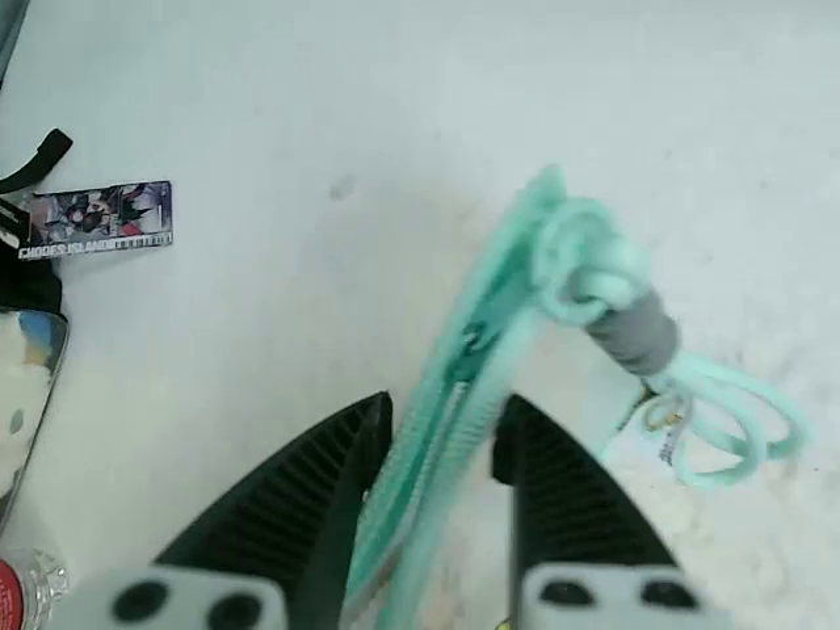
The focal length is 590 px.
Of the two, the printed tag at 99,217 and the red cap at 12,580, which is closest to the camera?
It's the red cap.

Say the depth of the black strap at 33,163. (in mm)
It's roughly 455 mm from the lens.

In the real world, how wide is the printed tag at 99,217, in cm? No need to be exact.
I'd estimate 5 cm.

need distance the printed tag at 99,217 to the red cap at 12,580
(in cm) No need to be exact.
Best guess: 23 cm.

